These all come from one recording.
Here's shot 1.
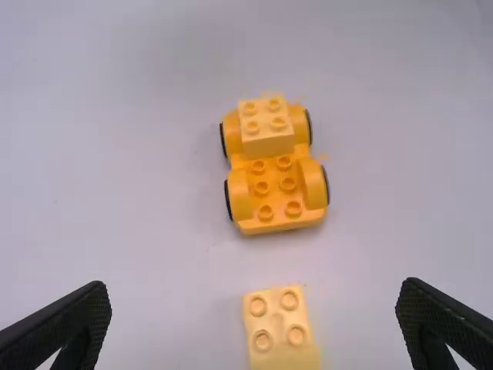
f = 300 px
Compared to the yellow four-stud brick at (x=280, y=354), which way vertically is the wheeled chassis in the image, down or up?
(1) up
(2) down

(1) up

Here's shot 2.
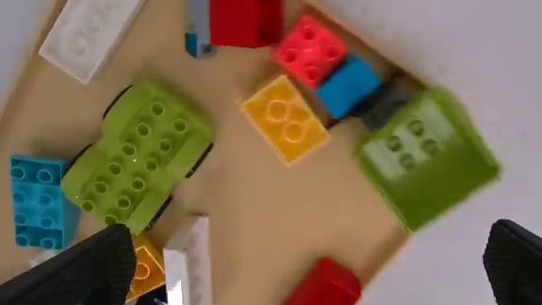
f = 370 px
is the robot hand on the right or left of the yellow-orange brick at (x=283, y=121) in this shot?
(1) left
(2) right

(2) right

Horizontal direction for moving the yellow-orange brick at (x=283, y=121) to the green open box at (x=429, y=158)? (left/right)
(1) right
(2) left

(1) right

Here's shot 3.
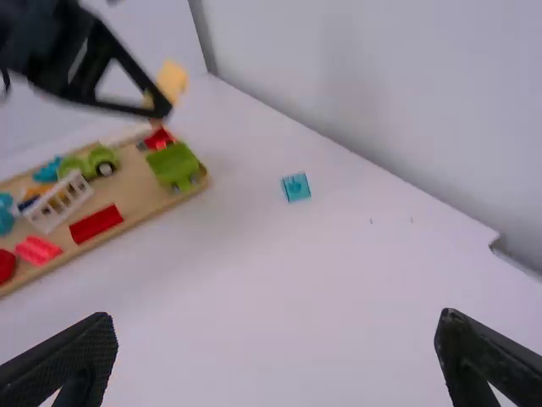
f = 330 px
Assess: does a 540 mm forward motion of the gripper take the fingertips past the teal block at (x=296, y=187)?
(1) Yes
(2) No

(1) Yes

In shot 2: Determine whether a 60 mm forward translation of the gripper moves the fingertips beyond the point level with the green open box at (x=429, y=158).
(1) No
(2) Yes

(1) No

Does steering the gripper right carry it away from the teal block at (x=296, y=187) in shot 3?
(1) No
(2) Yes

(1) No

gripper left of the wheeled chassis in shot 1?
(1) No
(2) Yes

(2) Yes

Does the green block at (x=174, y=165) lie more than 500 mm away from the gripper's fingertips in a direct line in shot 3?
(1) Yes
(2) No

(2) No

